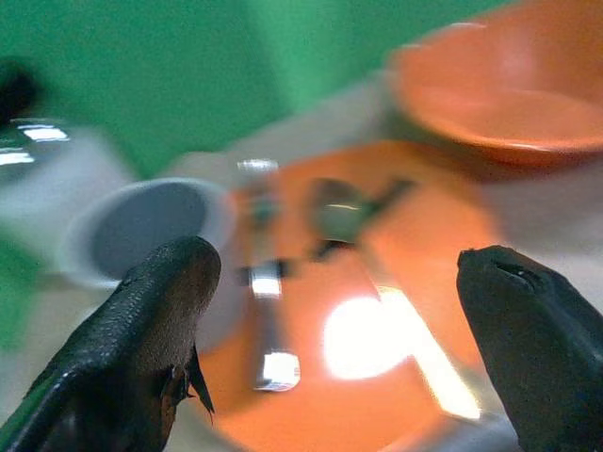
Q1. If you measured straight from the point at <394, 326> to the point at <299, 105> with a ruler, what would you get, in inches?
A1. 10.4 inches

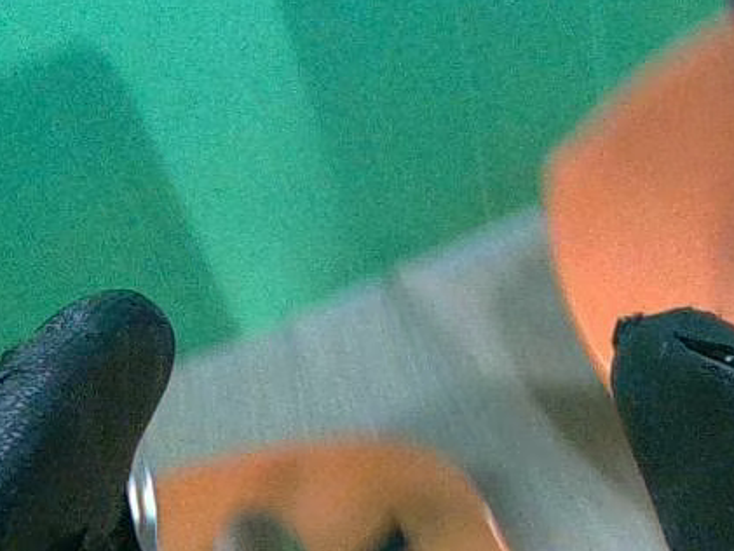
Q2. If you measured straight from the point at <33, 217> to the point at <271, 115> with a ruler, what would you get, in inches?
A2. 5.0 inches

